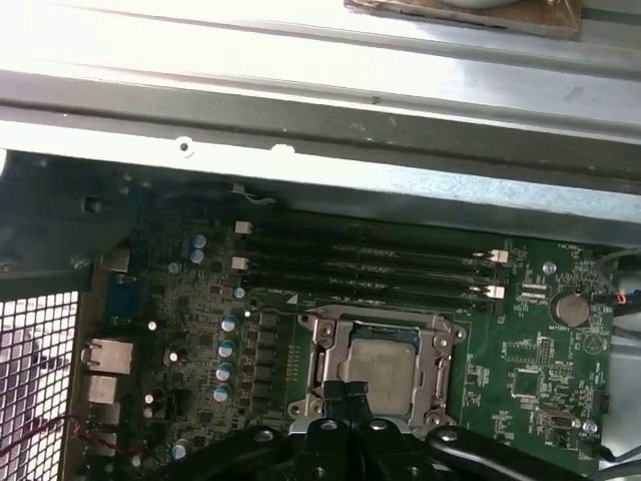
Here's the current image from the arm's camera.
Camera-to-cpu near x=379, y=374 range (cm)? Maybe 23.2 centimeters.
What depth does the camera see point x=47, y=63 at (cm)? I'd say 26.4 centimeters.
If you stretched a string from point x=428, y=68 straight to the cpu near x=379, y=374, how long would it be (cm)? I'd say 20.4 centimeters.
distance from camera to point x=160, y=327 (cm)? Its depth is about 23.7 centimeters.
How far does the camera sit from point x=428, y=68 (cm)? The camera is 27.0 centimeters from point x=428, y=68.
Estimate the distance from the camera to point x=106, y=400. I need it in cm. Depth: 20.9 centimeters.
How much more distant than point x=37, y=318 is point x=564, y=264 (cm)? I'd say 7.3 centimeters.
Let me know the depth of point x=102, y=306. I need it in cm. The camera is 22.1 centimeters from point x=102, y=306.
